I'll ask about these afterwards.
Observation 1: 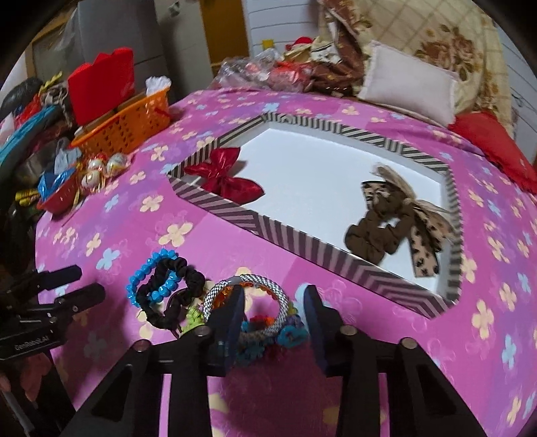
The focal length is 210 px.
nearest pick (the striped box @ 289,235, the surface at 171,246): striped box @ 289,235
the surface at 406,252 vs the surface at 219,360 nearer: surface at 219,360
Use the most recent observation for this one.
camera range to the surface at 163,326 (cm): 14.1
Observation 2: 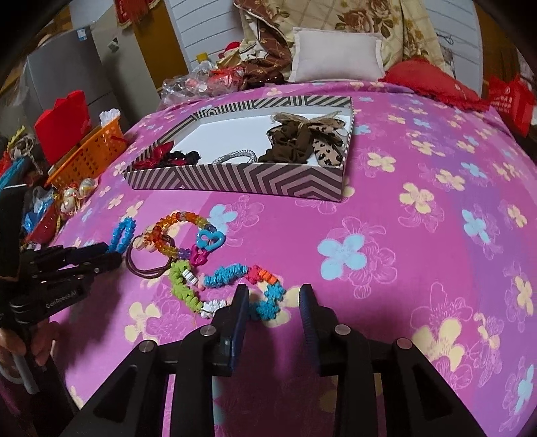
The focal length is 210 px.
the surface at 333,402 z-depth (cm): 8.4
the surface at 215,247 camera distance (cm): 16.8
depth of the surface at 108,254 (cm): 17.0
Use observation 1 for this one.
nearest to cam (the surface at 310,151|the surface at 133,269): surface at 133,269
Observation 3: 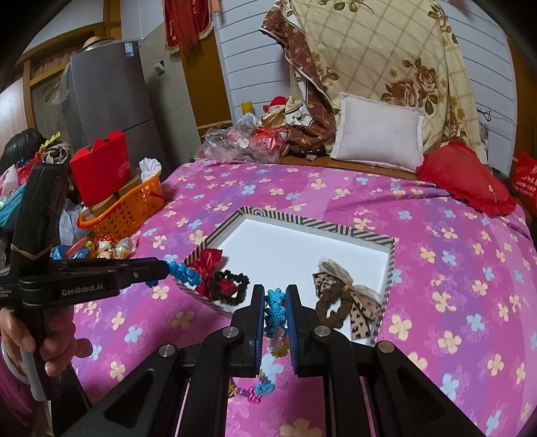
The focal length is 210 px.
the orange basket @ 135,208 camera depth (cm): 53.4
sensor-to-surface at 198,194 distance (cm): 62.5
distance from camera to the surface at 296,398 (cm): 19.0
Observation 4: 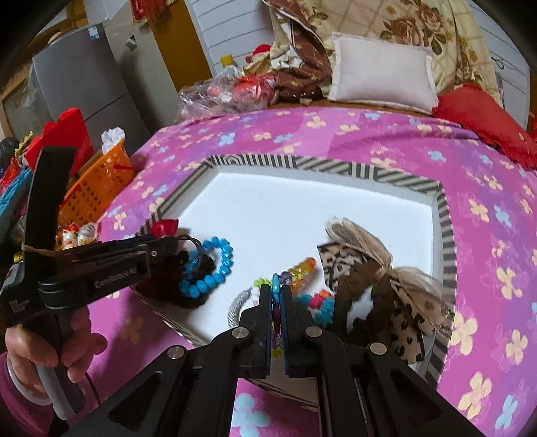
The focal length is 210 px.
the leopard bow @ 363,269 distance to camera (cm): 13.8
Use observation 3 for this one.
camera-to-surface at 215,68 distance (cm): 95.3
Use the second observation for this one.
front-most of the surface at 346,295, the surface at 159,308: surface at 346,295
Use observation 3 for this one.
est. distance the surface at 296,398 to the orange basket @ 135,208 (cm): 63.0
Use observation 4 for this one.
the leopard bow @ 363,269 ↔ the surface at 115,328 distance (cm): 28.2
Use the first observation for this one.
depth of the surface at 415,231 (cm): 16.4
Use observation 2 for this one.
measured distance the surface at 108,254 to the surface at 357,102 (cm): 49.9
